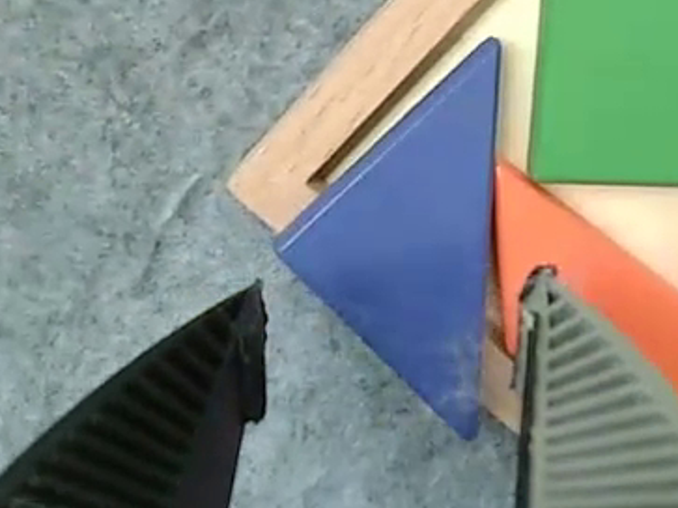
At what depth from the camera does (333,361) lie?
0.163 metres

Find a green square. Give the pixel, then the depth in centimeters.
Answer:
(658,66), 12.7 centimeters

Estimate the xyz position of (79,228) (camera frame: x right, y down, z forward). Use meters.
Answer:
(-0.048, -0.005, 0.156)

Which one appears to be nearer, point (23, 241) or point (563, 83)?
point (563, 83)

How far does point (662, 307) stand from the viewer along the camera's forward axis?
144 mm

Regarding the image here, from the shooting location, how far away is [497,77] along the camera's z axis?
0.131m

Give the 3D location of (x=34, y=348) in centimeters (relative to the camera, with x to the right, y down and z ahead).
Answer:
(-6.0, 1.9, 16.7)

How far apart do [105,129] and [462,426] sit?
0.272 ft

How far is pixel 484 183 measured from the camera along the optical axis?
13.5 cm

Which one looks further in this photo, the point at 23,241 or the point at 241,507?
the point at 241,507

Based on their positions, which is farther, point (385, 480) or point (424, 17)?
point (385, 480)

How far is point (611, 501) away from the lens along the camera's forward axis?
3.34 inches

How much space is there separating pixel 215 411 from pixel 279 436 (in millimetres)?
61

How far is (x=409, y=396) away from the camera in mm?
165

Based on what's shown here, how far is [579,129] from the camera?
132 mm

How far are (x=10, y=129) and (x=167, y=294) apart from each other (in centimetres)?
4.1

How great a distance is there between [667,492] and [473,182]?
0.061 meters

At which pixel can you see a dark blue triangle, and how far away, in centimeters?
(408, 234), 14.0 centimeters

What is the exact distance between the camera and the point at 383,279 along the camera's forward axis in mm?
143
